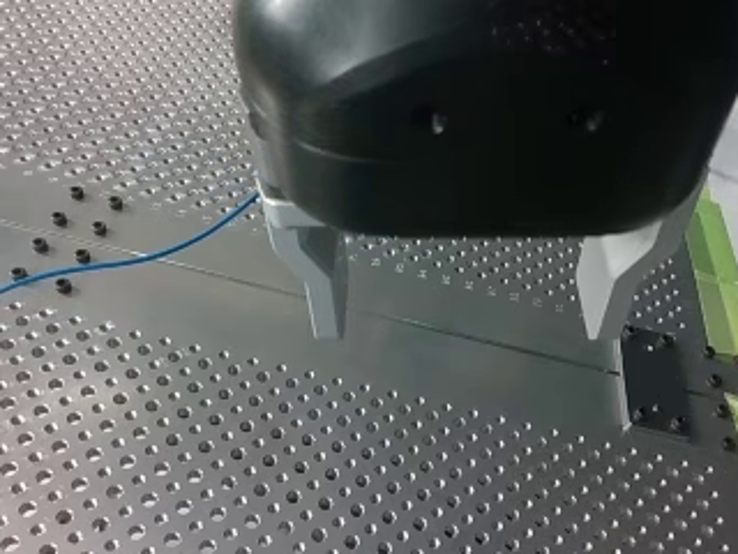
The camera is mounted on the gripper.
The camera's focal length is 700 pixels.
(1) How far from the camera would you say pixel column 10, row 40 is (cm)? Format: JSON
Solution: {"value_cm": 67.7}
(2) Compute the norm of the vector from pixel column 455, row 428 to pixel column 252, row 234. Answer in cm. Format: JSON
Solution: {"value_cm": 22.5}
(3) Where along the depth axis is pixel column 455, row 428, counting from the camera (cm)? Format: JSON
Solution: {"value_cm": 48.1}
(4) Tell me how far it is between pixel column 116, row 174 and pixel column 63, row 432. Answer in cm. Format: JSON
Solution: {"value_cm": 23.7}
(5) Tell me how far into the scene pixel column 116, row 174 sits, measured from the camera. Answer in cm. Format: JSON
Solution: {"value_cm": 58.7}
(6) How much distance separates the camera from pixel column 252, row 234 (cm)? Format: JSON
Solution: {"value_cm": 57.0}
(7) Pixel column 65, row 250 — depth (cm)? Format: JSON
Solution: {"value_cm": 52.3}
